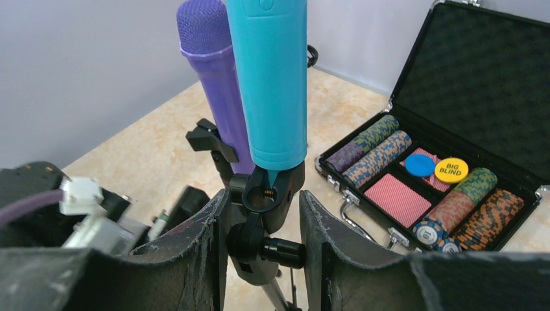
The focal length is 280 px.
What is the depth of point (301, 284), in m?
0.427
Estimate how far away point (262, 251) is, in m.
0.120
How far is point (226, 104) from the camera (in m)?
0.273
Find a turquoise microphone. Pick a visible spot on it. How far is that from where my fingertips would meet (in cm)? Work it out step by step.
Where the fingertips would meet: pixel (267, 196), depth ≈ 14.9 cm
Turquoise microphone: pixel (268, 22), depth ≈ 10.0 cm
Forward = object depth - fingertip depth = 10.0 - 14.9 = -4.9 cm
Right of the fingertips ≈ 0.1 cm
Down from the fingertips ≈ -6.9 cm
Distance = √(forward² + right² + down²) = √((-4.9)² + 0.1² + (-6.9)²) = 8.5 cm
